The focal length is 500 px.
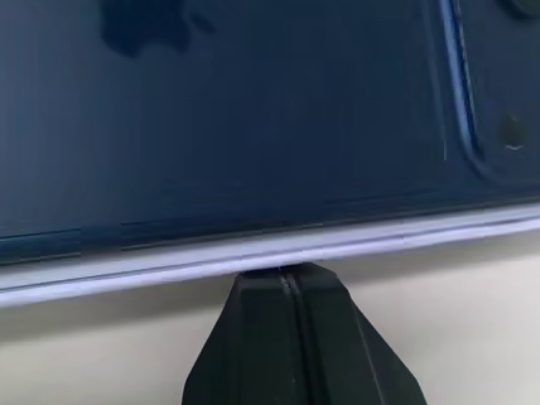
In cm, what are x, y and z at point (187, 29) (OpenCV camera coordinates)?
(-1.5, -3.1, 9.0)

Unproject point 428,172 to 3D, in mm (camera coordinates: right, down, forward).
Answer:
(33, -6, 106)

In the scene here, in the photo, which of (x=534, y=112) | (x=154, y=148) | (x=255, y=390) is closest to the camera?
(x=255, y=390)

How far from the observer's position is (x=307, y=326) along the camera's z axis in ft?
0.234

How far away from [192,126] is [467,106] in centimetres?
6.1

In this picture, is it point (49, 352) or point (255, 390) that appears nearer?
point (255, 390)

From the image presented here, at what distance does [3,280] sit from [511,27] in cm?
11.8

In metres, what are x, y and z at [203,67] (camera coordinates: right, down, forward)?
(-0.012, -0.024, 0.090)

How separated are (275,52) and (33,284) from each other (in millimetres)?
60

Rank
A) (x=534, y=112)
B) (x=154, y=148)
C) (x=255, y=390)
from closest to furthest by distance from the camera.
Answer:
(x=255, y=390), (x=154, y=148), (x=534, y=112)

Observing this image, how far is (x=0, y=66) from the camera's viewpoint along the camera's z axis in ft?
0.265

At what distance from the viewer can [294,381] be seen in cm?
6.2

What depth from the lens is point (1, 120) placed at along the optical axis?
80mm

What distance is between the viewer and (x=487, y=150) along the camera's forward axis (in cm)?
11.2

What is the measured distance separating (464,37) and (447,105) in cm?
1.6

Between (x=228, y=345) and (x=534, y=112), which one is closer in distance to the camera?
(x=228, y=345)

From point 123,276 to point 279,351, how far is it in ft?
0.107

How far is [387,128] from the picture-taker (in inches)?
4.08

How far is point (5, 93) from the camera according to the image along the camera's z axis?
0.080 metres

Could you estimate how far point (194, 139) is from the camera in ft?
0.287

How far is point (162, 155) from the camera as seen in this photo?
0.085 metres

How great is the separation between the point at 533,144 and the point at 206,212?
78 mm
